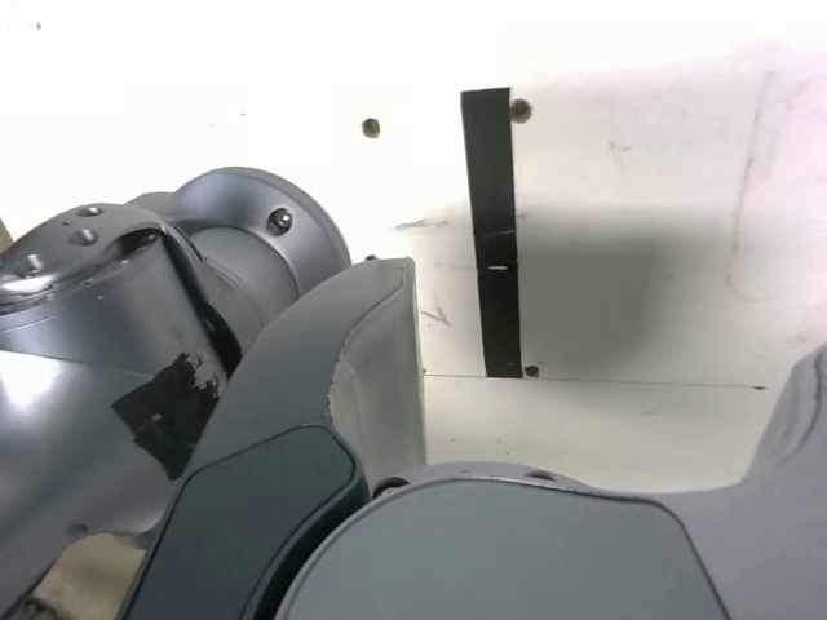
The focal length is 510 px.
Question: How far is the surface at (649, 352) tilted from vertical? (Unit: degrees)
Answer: 90

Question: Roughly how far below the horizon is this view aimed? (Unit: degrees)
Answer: 55

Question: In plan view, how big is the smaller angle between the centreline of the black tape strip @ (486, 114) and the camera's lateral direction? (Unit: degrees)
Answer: 82

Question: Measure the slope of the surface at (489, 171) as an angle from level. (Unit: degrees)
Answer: 1

